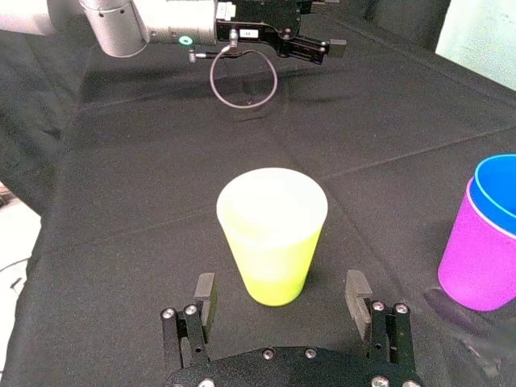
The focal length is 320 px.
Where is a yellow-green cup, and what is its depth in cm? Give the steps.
Position in the image: (272, 232)
Edges: (256, 169), (302, 285)
Size in pixels = √((302 - 256)² + (285 - 169)²) = 125 px
True size ≈ 8.2 cm
Distance from the camera = focal length · true size / size in pixels = 320 · 8.2 / 125 = 21.0 cm
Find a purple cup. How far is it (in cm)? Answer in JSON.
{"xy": [481, 256], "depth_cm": 18.2}
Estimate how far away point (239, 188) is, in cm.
19.9
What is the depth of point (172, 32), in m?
0.357
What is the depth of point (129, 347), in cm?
20.8
